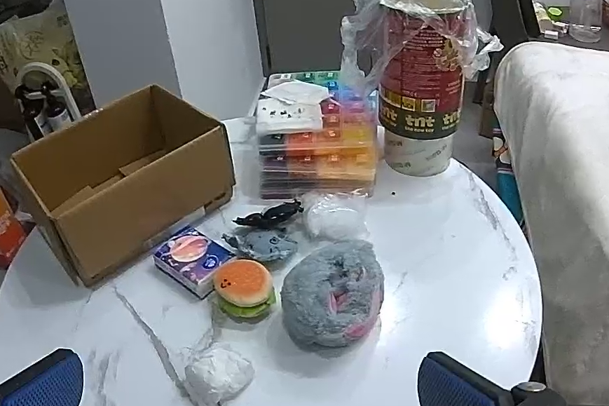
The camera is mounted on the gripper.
Question: For moving the grey furry plush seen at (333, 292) to the plastic bag seen at (372, 35), state the direction in the image: up or down.
[a] up
[b] down
Answer: a

Question: Down or up in the picture: which way must the cardboard box seen at (87, 212) go to end up at the plastic bag seen at (372, 35)?
[a] up
[b] down
Answer: a

Question: Taking the plastic bag seen at (372, 35) as the fixed target, in which direction, right or left, must the burger toy travel within the frame?
[a] left
[b] right
Answer: b

Question: Considering only the image's vertical axis, to reach the cardboard box seen at (87, 212), which way does the burger toy need to move?
[a] up
[b] down
Answer: a

Question: width of the burger toy more than 3.1 centimetres?
[a] No
[b] Yes
Answer: b

